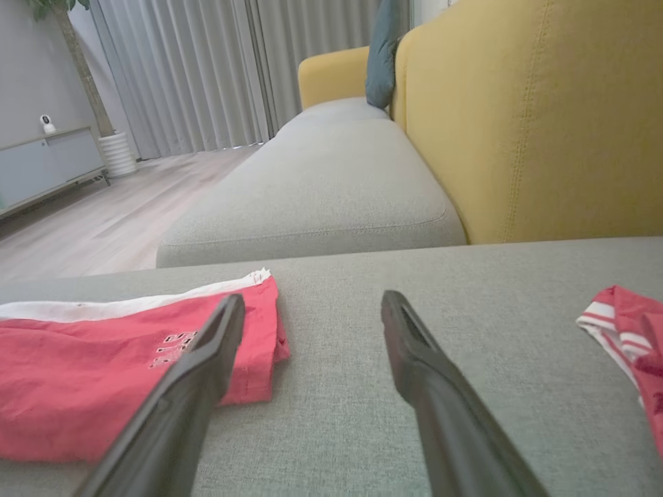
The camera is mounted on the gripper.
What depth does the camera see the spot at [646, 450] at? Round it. 16 centimeters.
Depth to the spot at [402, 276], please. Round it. 32 centimeters.
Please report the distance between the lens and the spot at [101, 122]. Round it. 300 centimeters.
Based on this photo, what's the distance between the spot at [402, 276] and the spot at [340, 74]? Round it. 258 centimeters.
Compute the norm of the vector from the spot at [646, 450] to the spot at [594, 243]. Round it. 26 centimeters.
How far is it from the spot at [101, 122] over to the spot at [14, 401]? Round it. 362 centimeters.
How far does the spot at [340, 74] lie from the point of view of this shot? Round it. 256 centimeters.
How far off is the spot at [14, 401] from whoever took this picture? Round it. 18 centimeters.
